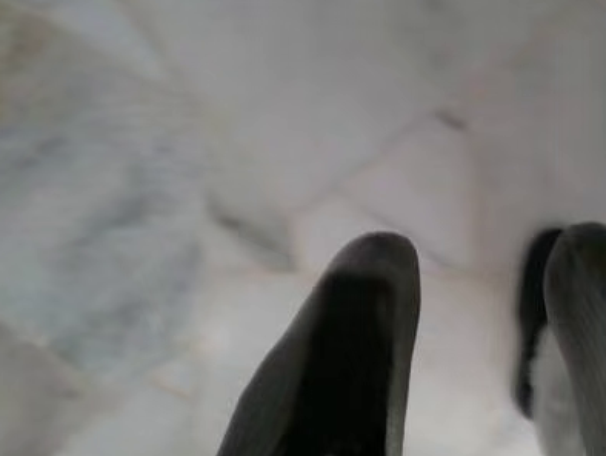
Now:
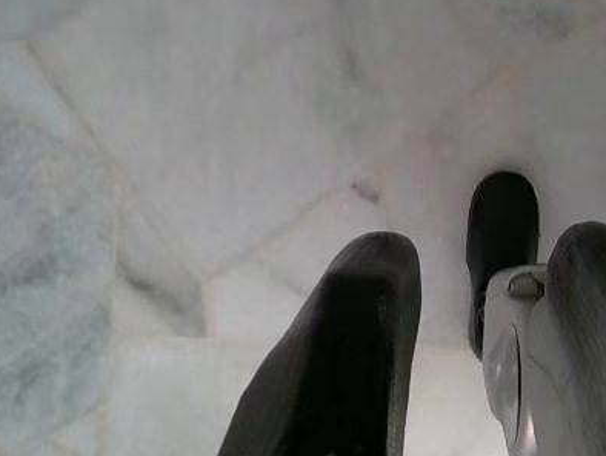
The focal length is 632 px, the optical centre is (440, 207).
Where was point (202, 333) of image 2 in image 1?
[291, 268]
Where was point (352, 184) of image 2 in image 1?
[438, 113]
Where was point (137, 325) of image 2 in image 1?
[229, 262]
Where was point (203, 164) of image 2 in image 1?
[289, 99]
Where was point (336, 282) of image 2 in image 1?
on the gripper
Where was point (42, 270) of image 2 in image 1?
[135, 210]
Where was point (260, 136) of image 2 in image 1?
[344, 69]
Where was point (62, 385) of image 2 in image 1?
[158, 323]
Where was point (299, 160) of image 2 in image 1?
[383, 92]
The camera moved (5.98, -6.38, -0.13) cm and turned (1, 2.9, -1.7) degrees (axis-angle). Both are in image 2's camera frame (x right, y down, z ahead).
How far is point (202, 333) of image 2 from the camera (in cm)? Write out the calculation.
Match in image 1: (291, 268)
Lens distortion: small
Corrected for the turn = (291, 268) rotated by (-1, -2.9, 1.7) degrees = (255, 275)
Shift in y = 275 - 333 = -58 px
Pixels from centre = 275 - 207 = 68 px
Depth = (focal length * move down - pixels from centre * move ahead) / shift = (632 * (-6.38) - 68 * (-0.13)) / (-58) = (-4032.16 - (-8.84)) / (-58) = -4023.32 / (-58) = 69.4 cm
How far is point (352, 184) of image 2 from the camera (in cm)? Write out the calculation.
Match in image 1: (438, 113)
Lens distortion: small
Corrected for the turn = (438, 113) rotated by (-1, -2.9, 1.7) degrees = (409, 124)
Shift in y = 124 - 184 = -60 px
Pixels from centre = 124 - 207 = -83 px
Depth = (focal length * move down - pixels from centre * move ahead) / shift = (632 * (-6.38) - (-83) * (-0.13)) / (-60) = (-4032.16 - 10.79) / (-60) = -4042.95 / (-60) = 67.4 cm
